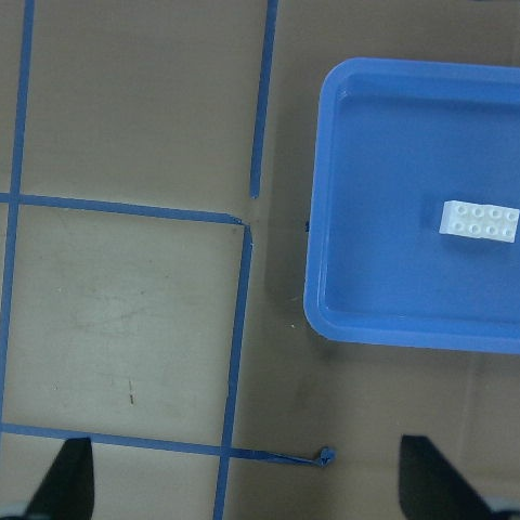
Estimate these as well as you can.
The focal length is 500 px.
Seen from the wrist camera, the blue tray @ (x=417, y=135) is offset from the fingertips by 19 cm right.
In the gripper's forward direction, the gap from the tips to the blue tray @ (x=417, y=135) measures 35 cm.
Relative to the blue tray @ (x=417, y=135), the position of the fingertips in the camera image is lower.
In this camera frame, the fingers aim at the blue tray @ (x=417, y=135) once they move up.
